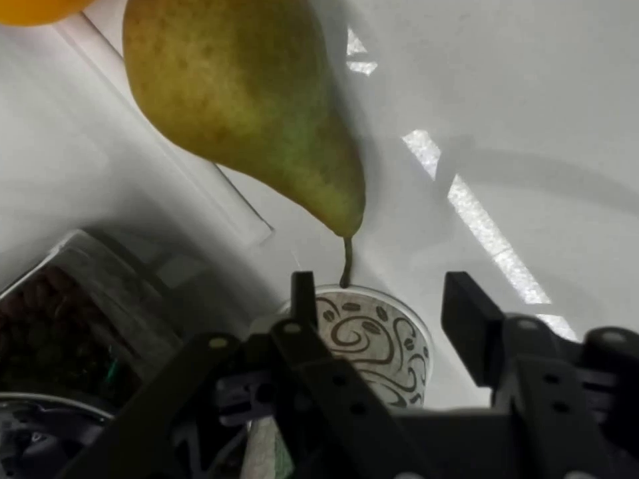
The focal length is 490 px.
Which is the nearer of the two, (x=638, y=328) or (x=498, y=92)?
(x=498, y=92)

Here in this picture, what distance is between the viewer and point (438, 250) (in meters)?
0.22

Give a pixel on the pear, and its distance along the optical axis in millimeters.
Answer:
(262,100), 144 millimeters

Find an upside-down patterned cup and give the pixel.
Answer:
[369,339]

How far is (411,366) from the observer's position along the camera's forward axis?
0.721 ft

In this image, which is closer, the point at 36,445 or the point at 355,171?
the point at 36,445

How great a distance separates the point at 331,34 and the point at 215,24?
0.06 meters

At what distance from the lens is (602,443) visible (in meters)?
0.08

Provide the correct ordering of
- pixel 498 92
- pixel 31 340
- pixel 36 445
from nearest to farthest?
pixel 36 445, pixel 31 340, pixel 498 92

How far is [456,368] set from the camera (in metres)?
0.25

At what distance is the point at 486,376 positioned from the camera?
5.44 inches

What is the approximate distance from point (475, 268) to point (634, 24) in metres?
0.11

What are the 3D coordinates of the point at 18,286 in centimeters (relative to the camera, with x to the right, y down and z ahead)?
(-10.6, 1.7, 16.7)

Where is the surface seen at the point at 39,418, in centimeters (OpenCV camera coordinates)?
(-8.1, 5.2, 13.7)

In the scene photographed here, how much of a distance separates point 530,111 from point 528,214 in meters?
0.04

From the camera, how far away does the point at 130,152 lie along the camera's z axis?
22.2cm

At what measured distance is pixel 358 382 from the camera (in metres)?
0.10

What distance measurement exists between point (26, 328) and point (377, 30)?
16.2 cm

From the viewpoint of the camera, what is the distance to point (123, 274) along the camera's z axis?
0.700 feet
